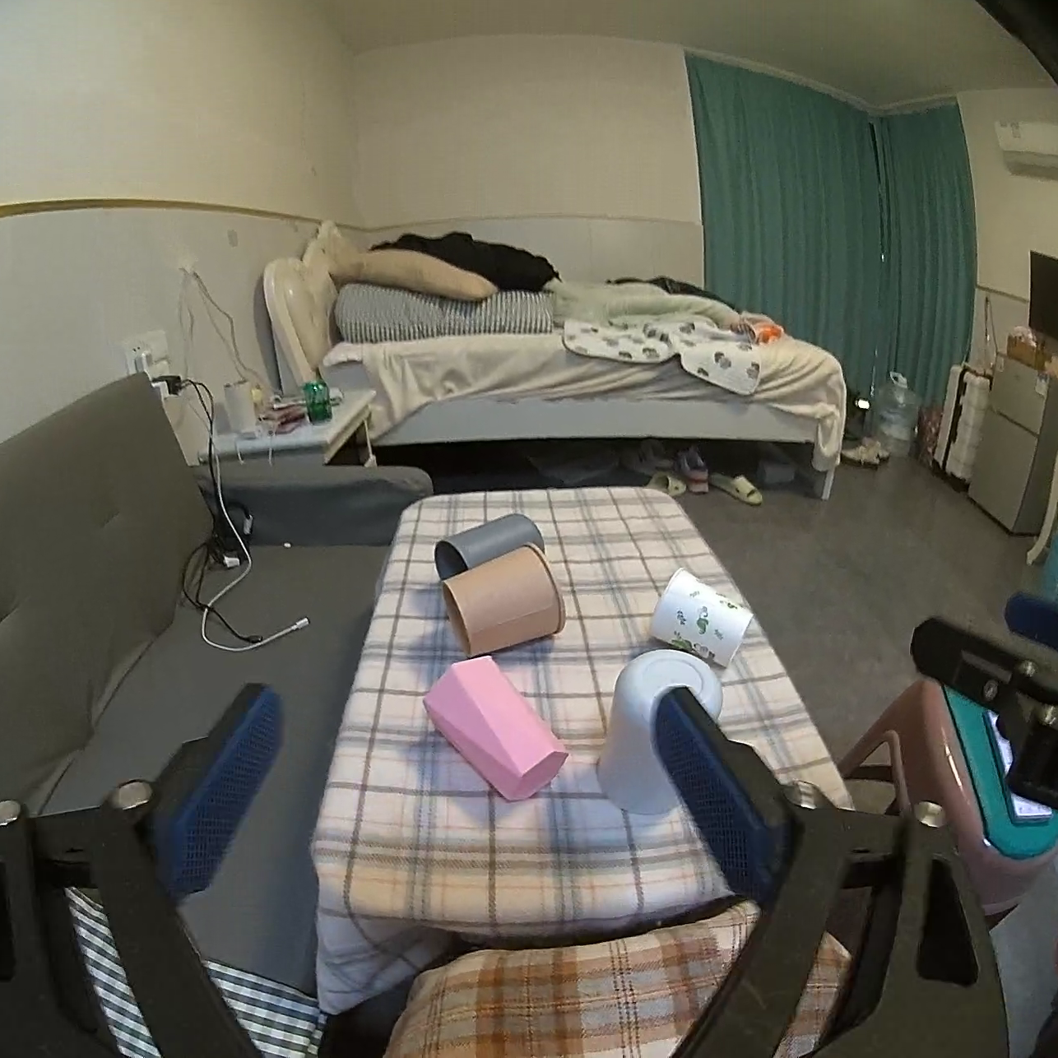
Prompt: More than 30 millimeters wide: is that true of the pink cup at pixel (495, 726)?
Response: Yes.

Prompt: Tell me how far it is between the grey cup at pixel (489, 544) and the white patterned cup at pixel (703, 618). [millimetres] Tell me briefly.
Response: approx 219 millimeters

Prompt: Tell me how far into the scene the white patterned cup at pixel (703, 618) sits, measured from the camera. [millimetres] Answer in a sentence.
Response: It's 400 millimeters away.

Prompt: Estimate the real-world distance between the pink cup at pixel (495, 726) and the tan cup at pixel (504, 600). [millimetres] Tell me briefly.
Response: Approximately 129 millimeters.

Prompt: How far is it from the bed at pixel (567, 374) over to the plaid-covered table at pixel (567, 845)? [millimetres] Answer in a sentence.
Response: It comes to 1562 millimeters.

